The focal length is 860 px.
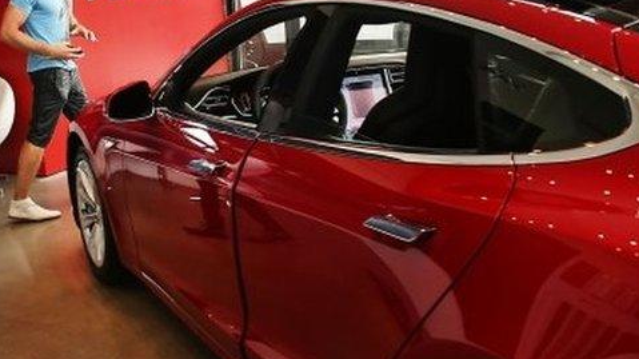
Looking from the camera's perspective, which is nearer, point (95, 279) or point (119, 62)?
point (95, 279)

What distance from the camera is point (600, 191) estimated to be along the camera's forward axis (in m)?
1.35

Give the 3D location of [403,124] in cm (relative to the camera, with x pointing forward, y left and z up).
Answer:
(181, -17, 11)

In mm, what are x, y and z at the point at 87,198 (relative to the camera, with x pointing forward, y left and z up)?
(3664, 1003, -83)

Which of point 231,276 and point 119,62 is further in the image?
point 119,62

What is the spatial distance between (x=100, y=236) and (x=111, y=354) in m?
0.62

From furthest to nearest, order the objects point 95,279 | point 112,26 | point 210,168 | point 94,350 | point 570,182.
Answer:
point 112,26 > point 95,279 > point 94,350 > point 210,168 > point 570,182

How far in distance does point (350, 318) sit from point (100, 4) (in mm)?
4595

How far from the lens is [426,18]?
71.1 inches

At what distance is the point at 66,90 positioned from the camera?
4.64 meters

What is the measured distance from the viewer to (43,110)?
15.0ft

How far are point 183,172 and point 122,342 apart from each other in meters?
1.01

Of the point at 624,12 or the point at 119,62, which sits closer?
the point at 624,12

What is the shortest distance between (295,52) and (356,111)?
0.24 meters

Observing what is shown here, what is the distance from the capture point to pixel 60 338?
128 inches

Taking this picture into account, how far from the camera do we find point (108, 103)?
116 inches

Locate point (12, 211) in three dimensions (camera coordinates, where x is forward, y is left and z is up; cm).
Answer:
(472, 172, -18)

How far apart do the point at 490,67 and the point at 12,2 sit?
3.43m

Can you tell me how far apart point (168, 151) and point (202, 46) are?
355 millimetres

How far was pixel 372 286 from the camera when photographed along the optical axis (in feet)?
5.61

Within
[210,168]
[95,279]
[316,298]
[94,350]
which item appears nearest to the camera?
[316,298]

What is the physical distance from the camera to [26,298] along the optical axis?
366 centimetres

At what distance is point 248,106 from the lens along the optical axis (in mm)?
2744
